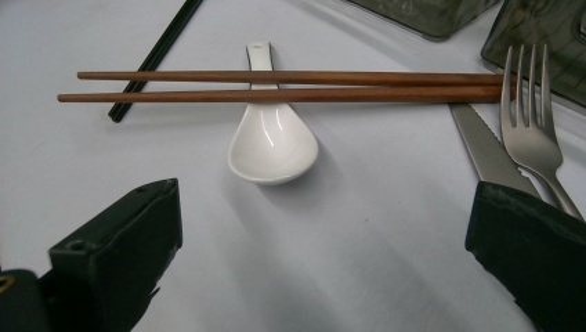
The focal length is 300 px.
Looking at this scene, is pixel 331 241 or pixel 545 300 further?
pixel 331 241

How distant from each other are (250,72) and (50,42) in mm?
219

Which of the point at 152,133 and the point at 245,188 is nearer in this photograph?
the point at 245,188

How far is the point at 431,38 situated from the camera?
195 mm

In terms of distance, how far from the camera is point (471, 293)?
0.110 meters

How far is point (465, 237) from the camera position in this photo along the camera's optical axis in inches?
4.80

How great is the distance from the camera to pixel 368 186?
141 millimetres

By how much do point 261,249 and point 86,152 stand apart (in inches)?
4.99

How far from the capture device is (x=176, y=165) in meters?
0.163

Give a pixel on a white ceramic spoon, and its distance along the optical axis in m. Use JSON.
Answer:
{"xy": [272, 141], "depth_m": 0.150}

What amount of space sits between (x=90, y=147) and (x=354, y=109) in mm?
158

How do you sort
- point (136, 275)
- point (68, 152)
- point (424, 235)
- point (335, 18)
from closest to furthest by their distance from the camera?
point (136, 275) < point (424, 235) < point (68, 152) < point (335, 18)

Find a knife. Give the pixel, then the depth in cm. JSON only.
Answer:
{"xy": [488, 148], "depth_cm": 14.3}

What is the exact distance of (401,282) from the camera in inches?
4.54

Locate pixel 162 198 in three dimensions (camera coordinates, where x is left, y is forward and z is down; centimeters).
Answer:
(3.2, 7.3, 0.8)

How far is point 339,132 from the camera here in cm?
16.2

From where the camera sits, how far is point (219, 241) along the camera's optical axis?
0.135 metres

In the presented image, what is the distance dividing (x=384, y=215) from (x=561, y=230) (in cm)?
7.3

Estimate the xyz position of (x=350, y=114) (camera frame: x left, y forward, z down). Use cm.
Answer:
(-3.2, 16.9, -2.9)
